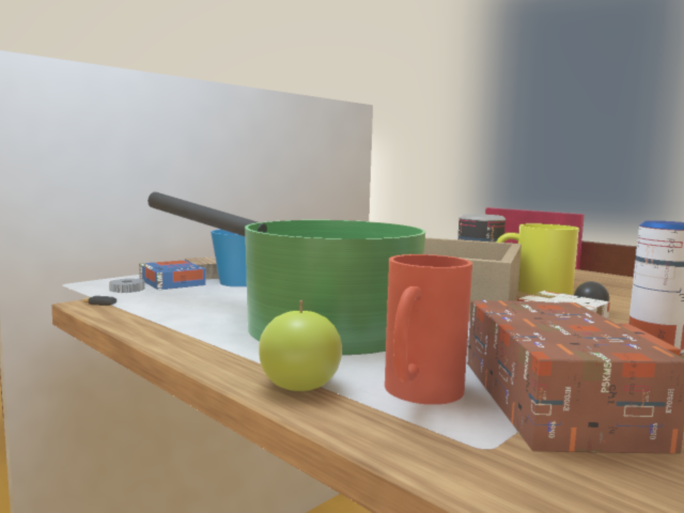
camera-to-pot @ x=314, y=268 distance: 53 cm
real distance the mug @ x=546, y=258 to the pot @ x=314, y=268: 45 cm
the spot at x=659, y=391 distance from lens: 37 cm
